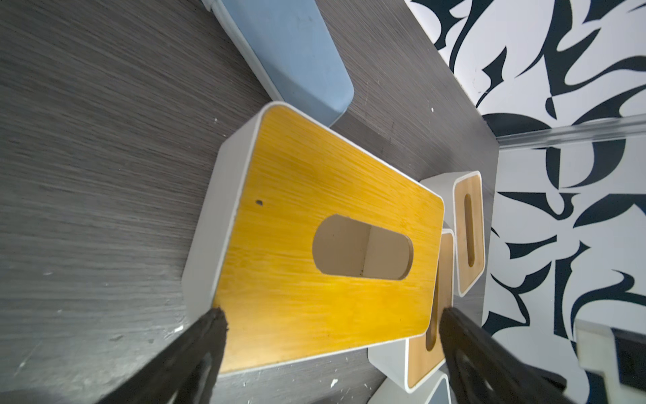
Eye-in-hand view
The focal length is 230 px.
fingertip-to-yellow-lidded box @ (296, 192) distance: 2.5 inches
